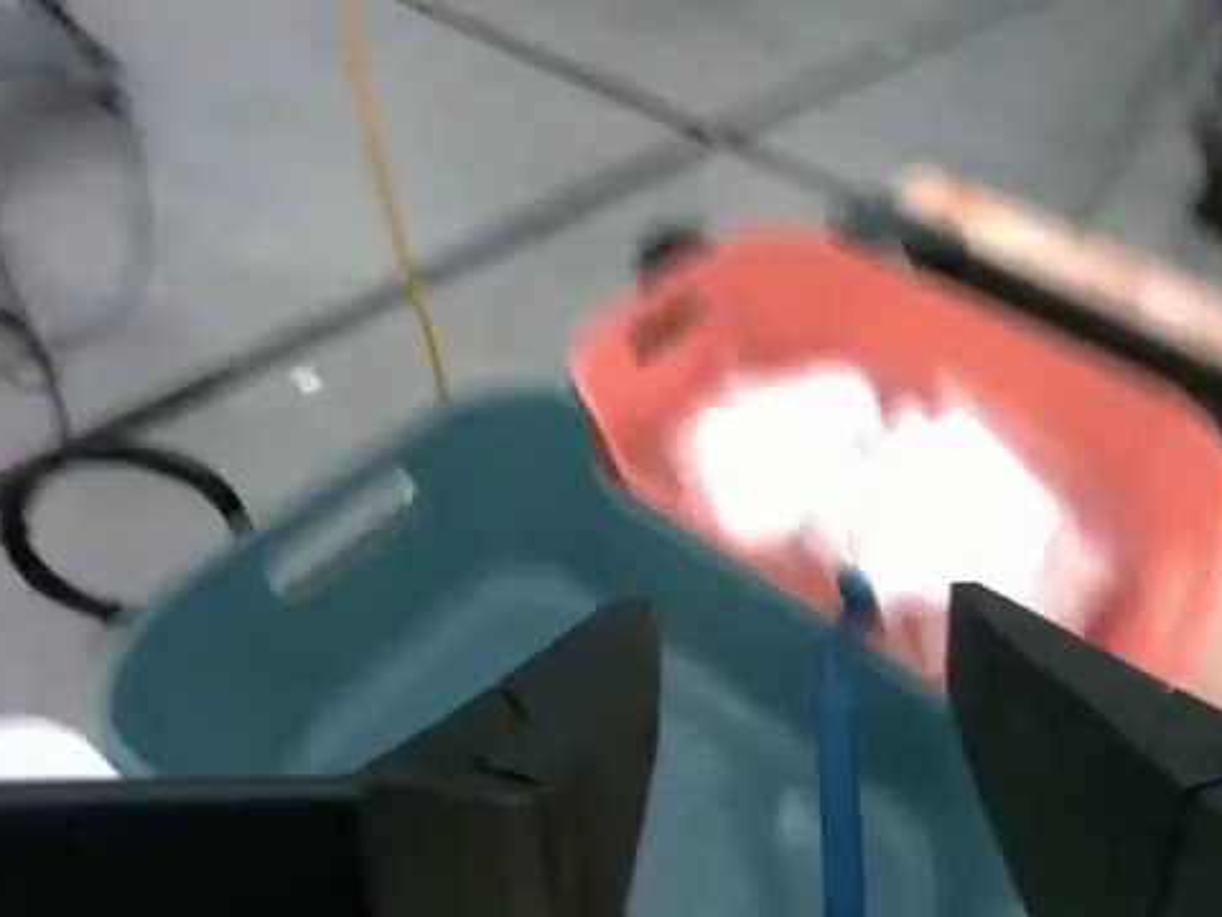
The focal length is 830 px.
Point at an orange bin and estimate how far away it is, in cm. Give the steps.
Position in the image: (1177, 513)
Edges: (603, 318), (1213, 600)
Size in pixels = sqrt((1213 - 603)**2 + (600 - 318)**2) = 672 px
Actual size ~ 20.6 cm
Depth = focal length * actual size / size in pixels = 830 * 20.6 / 672 = 25.4 cm
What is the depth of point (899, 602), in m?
0.25
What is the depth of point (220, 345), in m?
1.55
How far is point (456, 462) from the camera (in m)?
0.24
